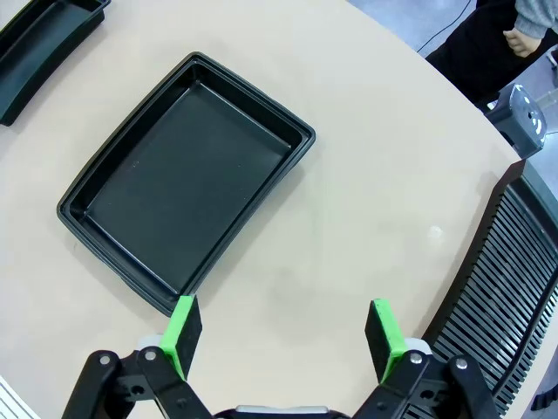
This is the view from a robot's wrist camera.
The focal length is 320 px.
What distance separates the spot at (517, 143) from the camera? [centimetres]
105.2cm
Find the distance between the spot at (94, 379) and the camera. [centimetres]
7.5cm
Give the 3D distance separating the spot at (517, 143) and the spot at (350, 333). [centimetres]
132.0cm
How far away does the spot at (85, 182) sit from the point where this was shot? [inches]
8.8in
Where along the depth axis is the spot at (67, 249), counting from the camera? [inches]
9.3in
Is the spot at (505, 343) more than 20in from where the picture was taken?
no
